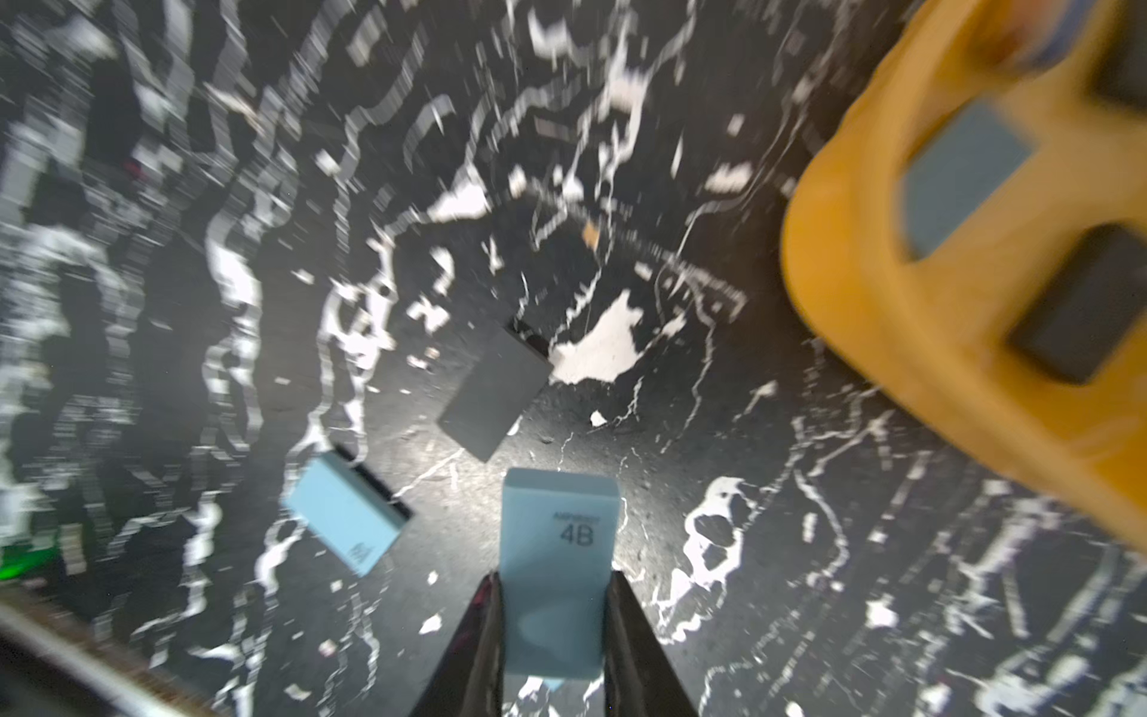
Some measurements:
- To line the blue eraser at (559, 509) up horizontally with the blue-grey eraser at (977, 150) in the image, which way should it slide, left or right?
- Right
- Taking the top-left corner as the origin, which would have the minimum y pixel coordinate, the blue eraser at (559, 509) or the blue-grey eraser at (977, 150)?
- The blue-grey eraser
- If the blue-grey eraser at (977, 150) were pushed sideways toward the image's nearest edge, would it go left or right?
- Right
